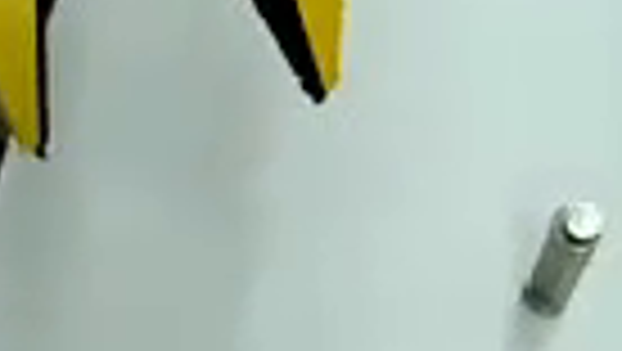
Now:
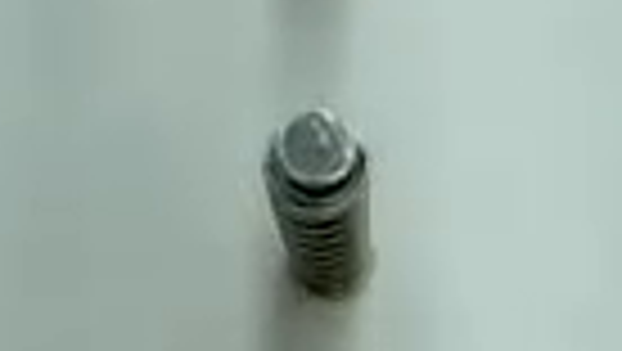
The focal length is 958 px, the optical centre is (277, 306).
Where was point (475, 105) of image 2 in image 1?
out of view
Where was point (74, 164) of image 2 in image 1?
out of view
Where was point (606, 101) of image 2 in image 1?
out of view
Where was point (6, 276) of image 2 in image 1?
out of view
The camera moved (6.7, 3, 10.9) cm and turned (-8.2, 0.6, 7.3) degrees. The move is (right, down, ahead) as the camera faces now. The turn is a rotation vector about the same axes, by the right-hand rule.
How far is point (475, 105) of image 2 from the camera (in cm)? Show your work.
Match in image 1: out of view, so can't triangulate
Depth ≈ 19.4 cm
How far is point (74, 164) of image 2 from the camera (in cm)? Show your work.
Match in image 1: out of view, so can't triangulate
Depth ≈ 19.9 cm
